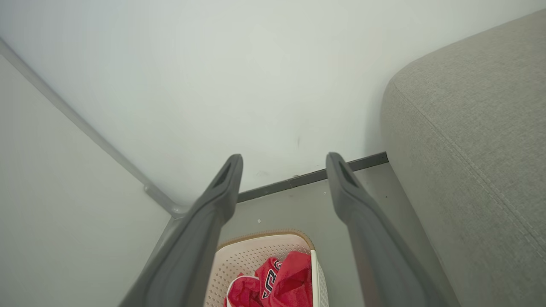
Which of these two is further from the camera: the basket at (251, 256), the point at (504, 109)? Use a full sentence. Between the point at (504, 109) and the basket at (251, 256), the one that lies farther from the camera is the basket at (251, 256).
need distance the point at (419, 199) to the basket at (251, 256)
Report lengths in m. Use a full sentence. The distance separating the point at (419, 199) and the basket at (251, 256) is roughly 0.410 m.
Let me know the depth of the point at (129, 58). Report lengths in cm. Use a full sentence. The point at (129, 58) lies at roughly 52.0 cm from the camera.
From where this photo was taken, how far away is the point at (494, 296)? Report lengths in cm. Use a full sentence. Looking through the camera, the point at (494, 296) is about 18.6 cm away.
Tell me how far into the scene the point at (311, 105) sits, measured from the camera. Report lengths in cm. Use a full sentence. The camera sees the point at (311, 105) at a depth of 56.3 cm.
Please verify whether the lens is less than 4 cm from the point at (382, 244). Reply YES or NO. NO
